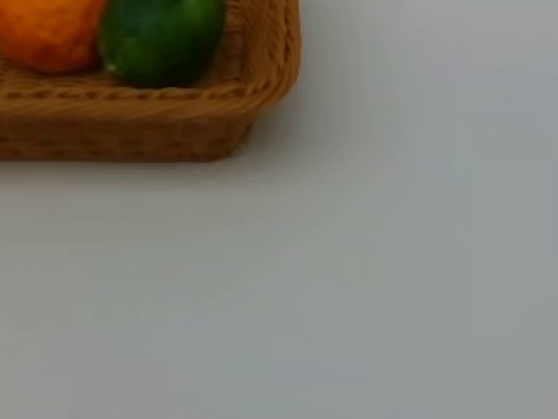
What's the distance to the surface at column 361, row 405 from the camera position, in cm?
Looks like 43.7 cm.
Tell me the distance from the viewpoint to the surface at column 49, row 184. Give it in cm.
Somewhere near 53.7 cm.
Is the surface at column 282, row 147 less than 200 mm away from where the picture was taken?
No.
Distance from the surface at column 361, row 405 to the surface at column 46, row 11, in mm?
Looks like 288 mm.
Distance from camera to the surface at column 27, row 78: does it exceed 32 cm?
Yes.
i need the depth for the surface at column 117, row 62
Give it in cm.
Close to 54.0 cm.
